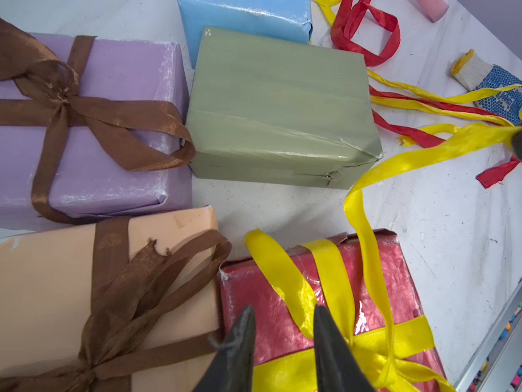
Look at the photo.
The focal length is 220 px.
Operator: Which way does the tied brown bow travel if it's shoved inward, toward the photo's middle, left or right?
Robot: Right
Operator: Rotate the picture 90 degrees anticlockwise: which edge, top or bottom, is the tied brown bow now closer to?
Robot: Bottom
